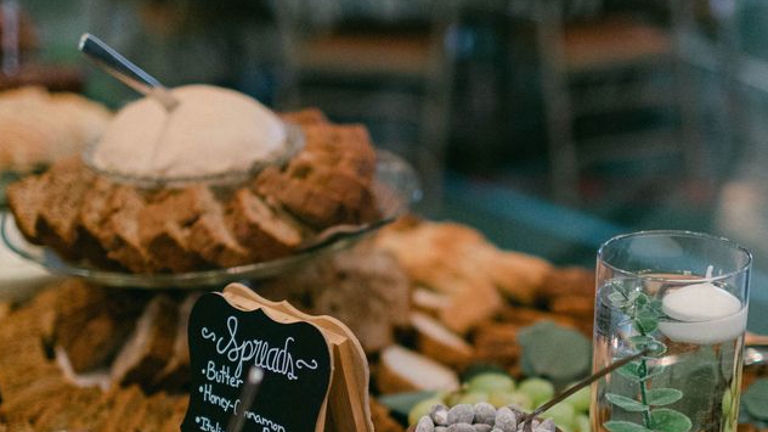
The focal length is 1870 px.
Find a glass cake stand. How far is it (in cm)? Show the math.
Pixel: (331, 240)
Opposite edges: (13, 252), (419, 200)
Size in the image = √((419 - 13)² + (252 - 200)²) = 409 px
Actual size ≈ 28.8 cm
Depth = focal length · actual size / size in the image = 1870 · 28.8 / 409 = 131.7 cm
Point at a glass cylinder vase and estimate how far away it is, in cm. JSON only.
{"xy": [665, 396], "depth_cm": 103.7}
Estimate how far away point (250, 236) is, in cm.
127.4
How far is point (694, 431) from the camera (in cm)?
106.9
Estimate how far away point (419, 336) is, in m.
1.428
